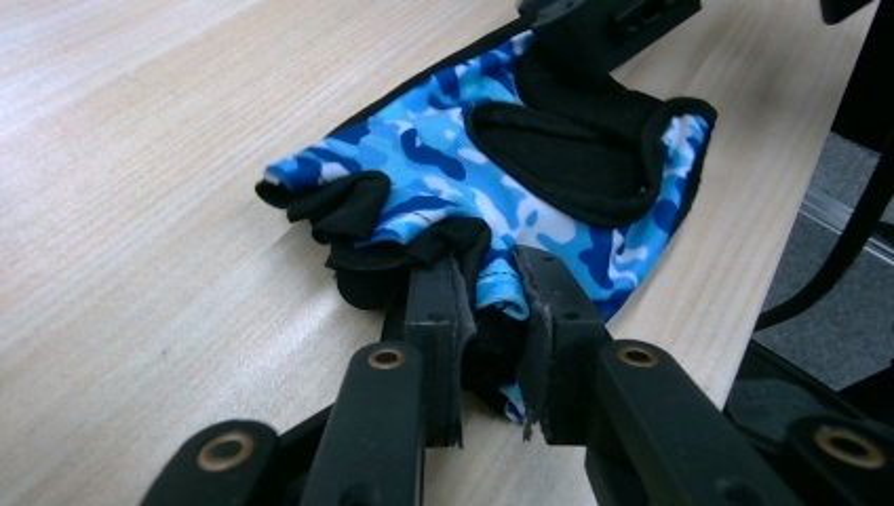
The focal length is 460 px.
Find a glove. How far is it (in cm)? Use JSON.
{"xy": [511, 152], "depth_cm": 10.1}
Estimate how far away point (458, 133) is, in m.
0.098
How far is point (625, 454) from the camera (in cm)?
6.3
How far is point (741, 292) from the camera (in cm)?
13.3
